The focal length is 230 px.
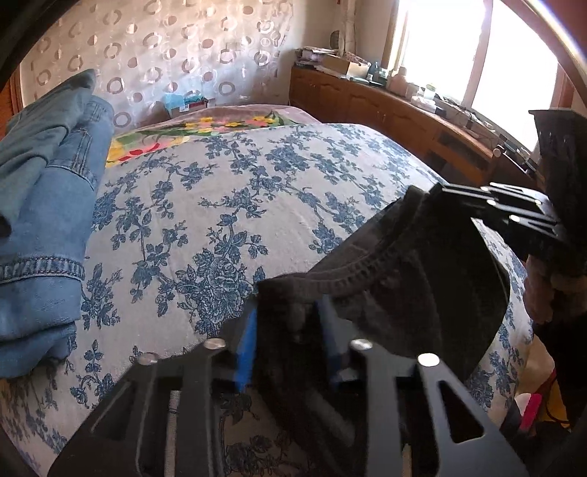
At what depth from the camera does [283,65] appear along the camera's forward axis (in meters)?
1.575

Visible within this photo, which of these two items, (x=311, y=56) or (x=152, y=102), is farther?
(x=311, y=56)

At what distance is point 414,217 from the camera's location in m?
0.153

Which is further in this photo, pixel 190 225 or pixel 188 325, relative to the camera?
pixel 190 225

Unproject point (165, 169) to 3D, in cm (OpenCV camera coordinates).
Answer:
(-14.4, -9.2, 22.9)

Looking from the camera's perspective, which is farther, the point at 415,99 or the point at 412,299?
the point at 415,99

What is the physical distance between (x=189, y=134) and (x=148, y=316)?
1.020 metres

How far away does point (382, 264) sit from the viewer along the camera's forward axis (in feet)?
0.478

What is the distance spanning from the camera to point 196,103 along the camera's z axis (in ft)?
4.556

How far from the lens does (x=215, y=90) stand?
1.494 metres

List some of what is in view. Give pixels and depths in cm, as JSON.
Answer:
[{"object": "blue floral cover", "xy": [227, 221], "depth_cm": 18.5}, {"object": "wooden sideboard", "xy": [404, 122], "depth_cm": 109.0}]

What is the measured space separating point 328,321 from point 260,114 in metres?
1.298

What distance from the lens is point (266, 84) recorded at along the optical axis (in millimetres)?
1640

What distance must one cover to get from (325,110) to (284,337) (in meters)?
1.882

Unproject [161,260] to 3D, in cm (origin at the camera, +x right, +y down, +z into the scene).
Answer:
(-9.5, 1.0, 15.2)

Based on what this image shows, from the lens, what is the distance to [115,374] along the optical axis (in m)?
0.094

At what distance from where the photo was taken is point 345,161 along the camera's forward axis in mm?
278

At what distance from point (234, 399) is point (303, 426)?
1.58 inches
